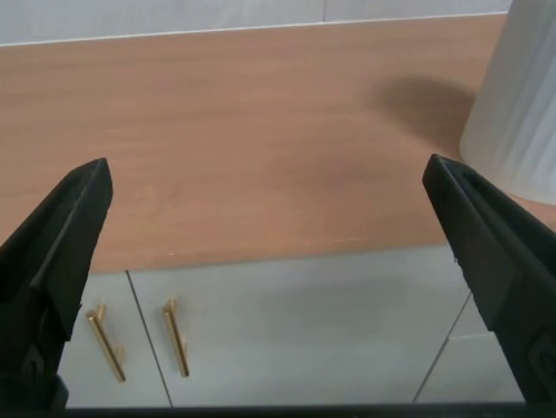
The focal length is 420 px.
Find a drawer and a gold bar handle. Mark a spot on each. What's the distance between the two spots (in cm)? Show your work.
Drawer: at (310, 331), depth ≈ 55.0 cm
Gold bar handle: at (95, 315), depth ≈ 44.6 cm
Difference across the image ≈ 25.5 cm
Depth difference = 55.0 − 44.6 = 10.4 cm
Straight-line distance = √(difference across the image² + depth difference²) = √(25.5² + 10.4²) = 27.5 cm
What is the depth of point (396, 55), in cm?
75.4
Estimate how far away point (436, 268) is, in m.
0.472
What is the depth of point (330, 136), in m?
0.548
